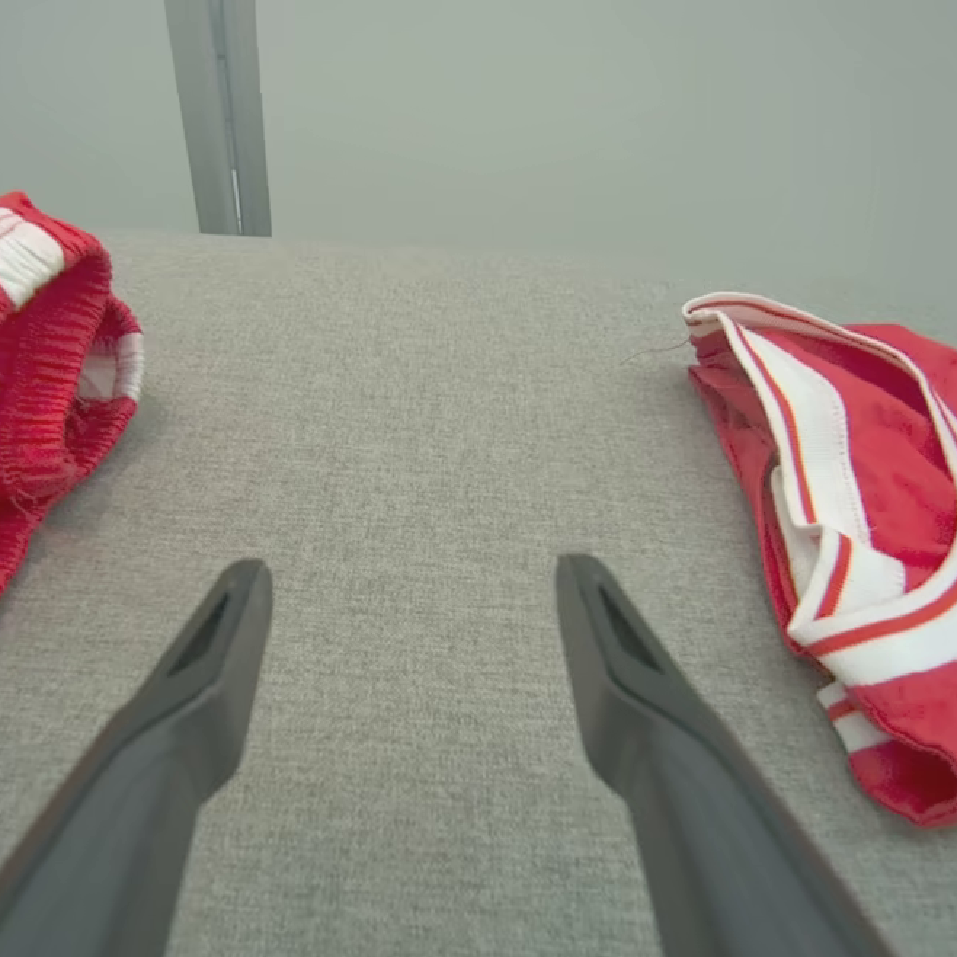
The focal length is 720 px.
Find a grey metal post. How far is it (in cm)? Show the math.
Position in the image: (217, 117)
Edges: (182, 121), (262, 114)
Apparent span = √((262 - 182)² + (121 - 114)²) = 80 px
Actual span ≈ 7.3 cm
Depth = focal length × actual span / apparent span = 720 × 7.3 / 80 = 65.7 cm
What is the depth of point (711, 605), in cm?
19.0
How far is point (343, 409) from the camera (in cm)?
24.7
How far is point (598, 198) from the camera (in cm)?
66.7
